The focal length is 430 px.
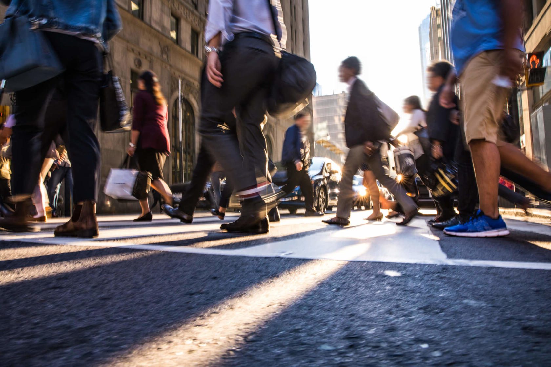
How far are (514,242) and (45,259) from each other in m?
2.57

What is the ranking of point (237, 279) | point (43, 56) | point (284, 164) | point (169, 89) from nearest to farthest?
point (237, 279), point (43, 56), point (284, 164), point (169, 89)

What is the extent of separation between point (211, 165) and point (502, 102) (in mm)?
2332

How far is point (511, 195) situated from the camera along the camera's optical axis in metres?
4.37

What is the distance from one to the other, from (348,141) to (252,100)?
177cm

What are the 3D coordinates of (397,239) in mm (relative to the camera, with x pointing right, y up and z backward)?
(836, -381, -2930)

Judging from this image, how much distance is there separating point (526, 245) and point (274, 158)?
2822cm

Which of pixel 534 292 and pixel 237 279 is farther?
pixel 237 279

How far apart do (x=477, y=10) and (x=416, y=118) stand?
2.47 m

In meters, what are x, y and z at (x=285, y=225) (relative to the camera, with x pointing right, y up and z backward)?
(0.10, -0.41, -4.20)

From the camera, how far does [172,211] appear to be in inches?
163

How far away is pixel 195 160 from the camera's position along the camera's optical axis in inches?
801

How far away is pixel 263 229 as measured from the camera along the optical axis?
3096 millimetres

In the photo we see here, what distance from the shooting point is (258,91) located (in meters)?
3.20

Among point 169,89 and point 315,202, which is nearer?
point 315,202

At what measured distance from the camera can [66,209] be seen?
1005 centimetres

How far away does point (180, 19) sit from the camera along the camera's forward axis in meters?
18.6

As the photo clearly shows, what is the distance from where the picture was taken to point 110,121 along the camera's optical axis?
10.2 feet

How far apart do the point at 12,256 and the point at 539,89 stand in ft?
62.3

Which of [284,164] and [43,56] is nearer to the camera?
[43,56]

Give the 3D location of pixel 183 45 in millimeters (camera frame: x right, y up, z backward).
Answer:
(-4014, 6053, -18703)

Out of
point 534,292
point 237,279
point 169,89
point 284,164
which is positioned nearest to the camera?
point 534,292

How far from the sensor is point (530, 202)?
14.3 feet
